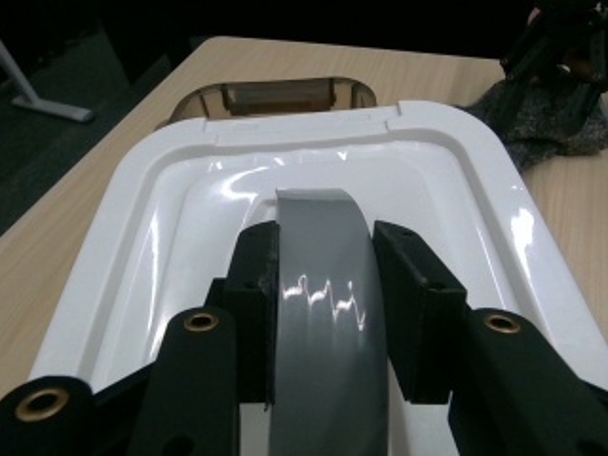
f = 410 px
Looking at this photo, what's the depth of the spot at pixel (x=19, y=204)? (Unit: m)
Roughly 1.506 m
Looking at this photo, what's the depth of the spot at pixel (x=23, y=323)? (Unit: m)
Roughly 0.369 m
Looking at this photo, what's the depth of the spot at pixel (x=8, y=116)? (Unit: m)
Roughly 1.918 m
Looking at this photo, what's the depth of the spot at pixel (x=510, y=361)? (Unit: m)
Roughly 0.061 m
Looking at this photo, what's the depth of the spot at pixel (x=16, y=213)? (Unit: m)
Roughly 1.478 m
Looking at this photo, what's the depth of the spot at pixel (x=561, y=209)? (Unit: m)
Roughly 0.396 m
